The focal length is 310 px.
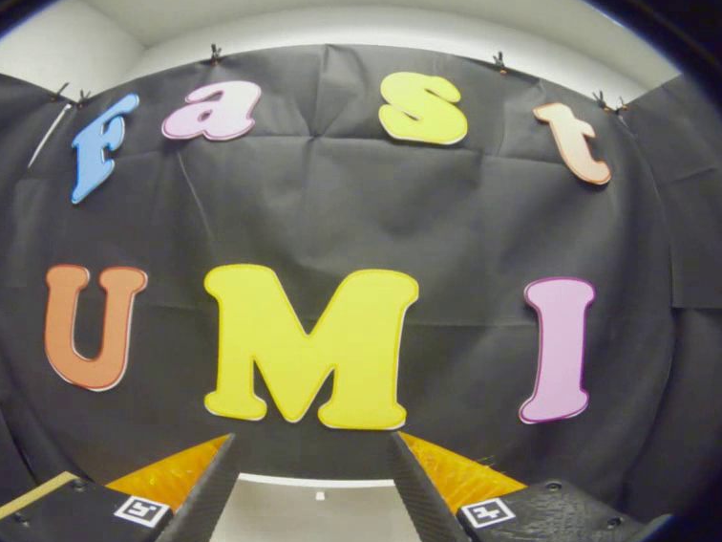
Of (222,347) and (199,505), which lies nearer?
(199,505)

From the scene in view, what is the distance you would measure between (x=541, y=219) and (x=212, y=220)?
624 mm

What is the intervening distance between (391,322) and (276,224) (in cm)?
26.8

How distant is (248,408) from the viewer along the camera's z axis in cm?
43.2

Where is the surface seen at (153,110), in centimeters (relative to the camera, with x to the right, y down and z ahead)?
(-51.0, -50.6, 54.9)

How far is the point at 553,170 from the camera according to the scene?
0.533 meters

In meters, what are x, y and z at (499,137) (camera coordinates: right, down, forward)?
(0.309, -0.338, 0.559)

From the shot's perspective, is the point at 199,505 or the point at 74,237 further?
the point at 74,237

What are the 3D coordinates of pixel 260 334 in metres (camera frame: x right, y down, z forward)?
(-0.161, 0.114, 0.459)

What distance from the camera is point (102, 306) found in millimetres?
440

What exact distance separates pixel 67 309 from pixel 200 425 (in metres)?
0.418

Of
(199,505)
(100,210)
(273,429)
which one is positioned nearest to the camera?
(199,505)

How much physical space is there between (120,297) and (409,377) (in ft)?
1.839

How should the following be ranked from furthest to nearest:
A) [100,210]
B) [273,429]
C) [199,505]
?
[100,210] → [273,429] → [199,505]

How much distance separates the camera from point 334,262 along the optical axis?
495 millimetres

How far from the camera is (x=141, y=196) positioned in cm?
50.2

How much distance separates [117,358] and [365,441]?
0.496 m

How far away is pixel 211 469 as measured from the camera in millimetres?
86

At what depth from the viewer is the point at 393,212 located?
1.716 ft

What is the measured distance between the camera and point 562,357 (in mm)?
448

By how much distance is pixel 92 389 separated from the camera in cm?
38.8

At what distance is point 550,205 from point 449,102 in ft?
1.092

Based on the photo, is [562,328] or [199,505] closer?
[199,505]
